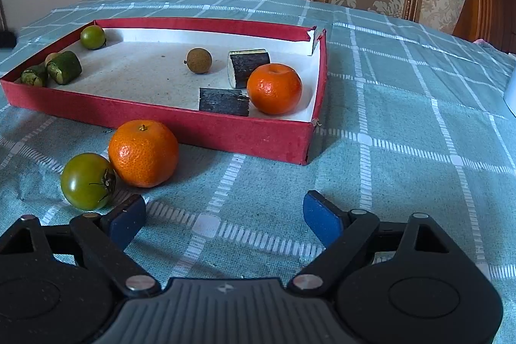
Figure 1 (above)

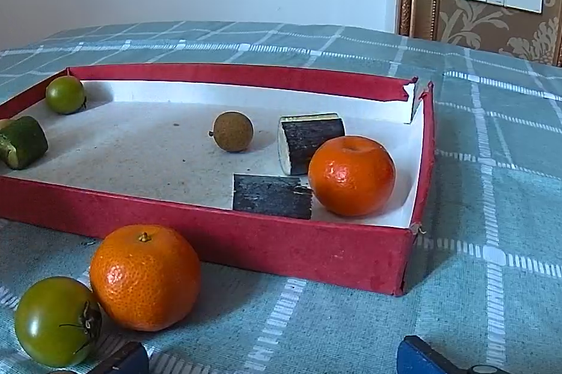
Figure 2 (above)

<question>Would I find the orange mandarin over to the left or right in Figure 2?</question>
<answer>Left.</answer>
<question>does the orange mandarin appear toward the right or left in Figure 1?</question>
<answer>Left.</answer>
